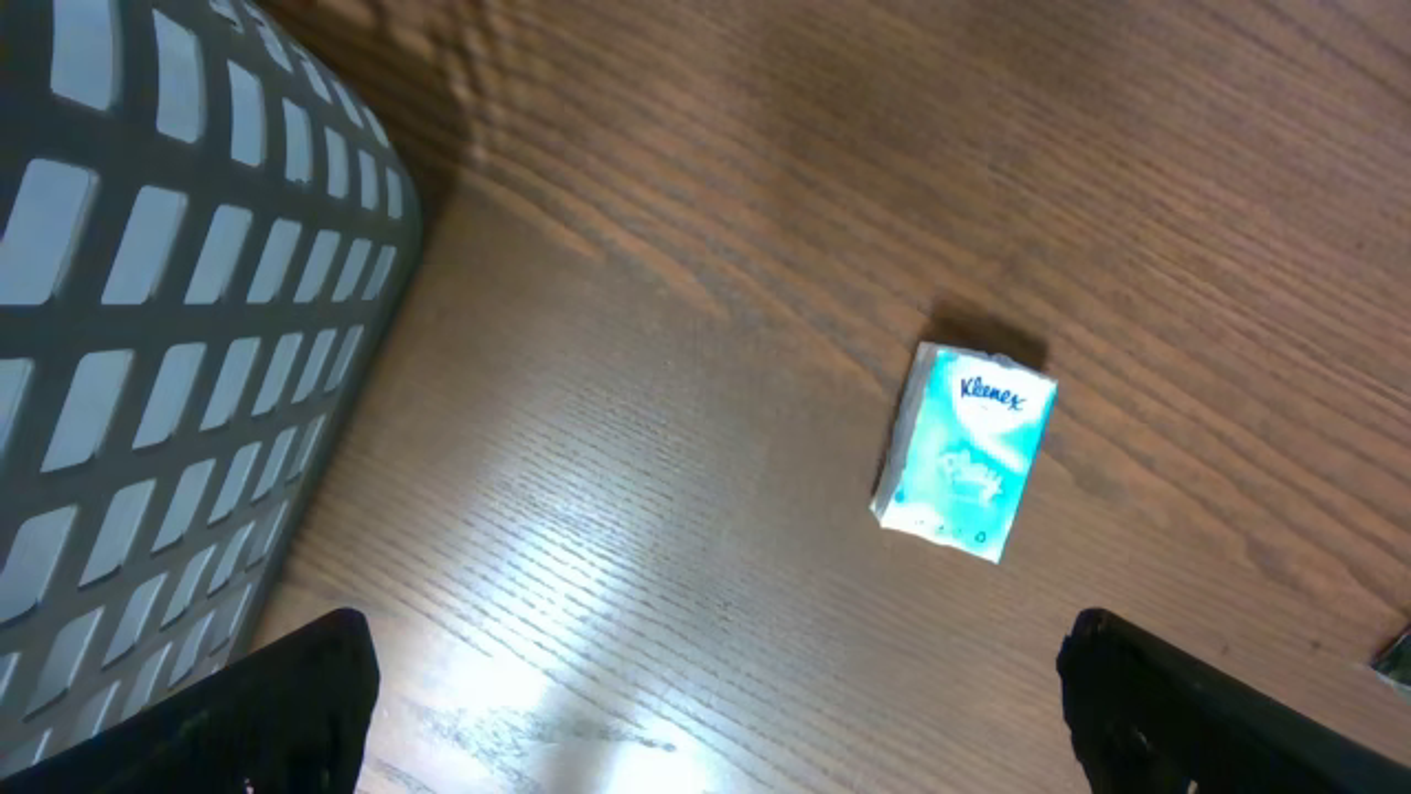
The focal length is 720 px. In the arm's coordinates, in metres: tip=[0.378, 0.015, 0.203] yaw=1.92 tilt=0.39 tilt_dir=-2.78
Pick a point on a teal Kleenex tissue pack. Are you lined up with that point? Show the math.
Teal Kleenex tissue pack: pixel (977, 400)
Spot straight below the gripper: (714, 443)
Error right in the picture ≈ 0.100 m
Error up in the picture ≈ 0.021 m
Picture right, in the arm's axes = (cos(yaw), sin(yaw)) = (cos(1.92), sin(1.92)) = (-0.342, 0.940)
Picture up, in the arm's axes = (-sin(yaw), cos(yaw)) = (-0.940, -0.342)
Move = error right × picture right + error up × picture up = 0.100 × (-0.342, 0.940) + 0.021 × (-0.940, -0.342) = (-0.054, 0.087) m
New position = tip + move = (0.378, 0.015) + (-0.054, 0.087) = (0.324, 0.102) m
Length of the move = √((-0.054)² + 0.087²) = 0.102 m
Lined up (within 0.02 m)? 0.102 ≥ 0.02, so no
